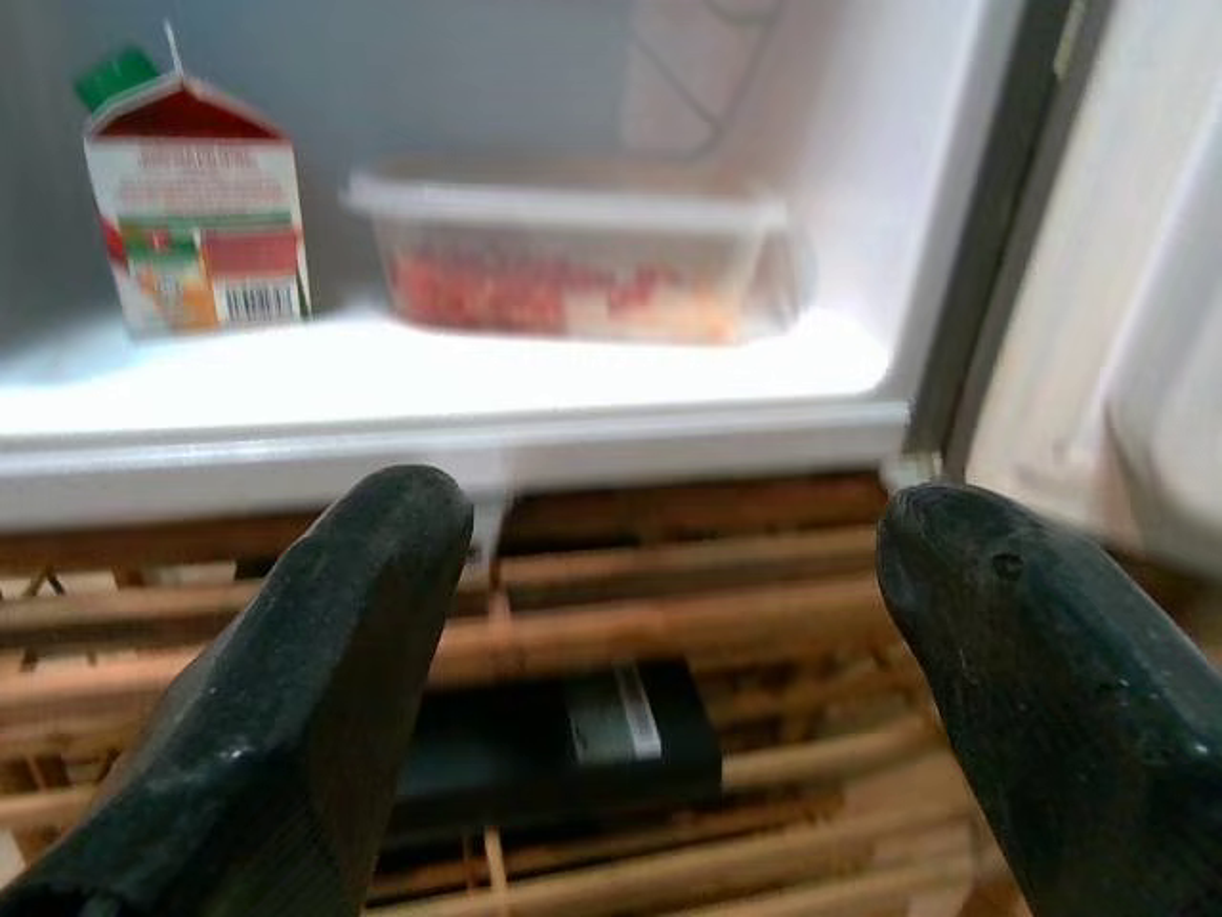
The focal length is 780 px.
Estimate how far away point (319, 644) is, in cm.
6.1
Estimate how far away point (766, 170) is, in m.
0.394
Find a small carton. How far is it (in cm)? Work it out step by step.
Location: (193, 176)
Opposite edges: (179, 69), (209, 327)
Span in pixels = √((209 − 179)² + (327 − 69)²) = 260 px
Real span ≈ 9.3 cm
Depth = focal length × real span ÷ span in pixels = 780 × 9.3 ÷ 260 = 27.9 cm
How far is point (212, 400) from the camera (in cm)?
26.4
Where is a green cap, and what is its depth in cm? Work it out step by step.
Location: (128, 67)
Opposite edges: (79, 96), (147, 58)
Span in pixels = √((147 − 79)² + (96 − 58)²) = 78 px
Real span ≈ 2.8 cm
Depth = focal length × real span ÷ span in pixels = 780 × 2.8 ÷ 78 = 28.0 cm
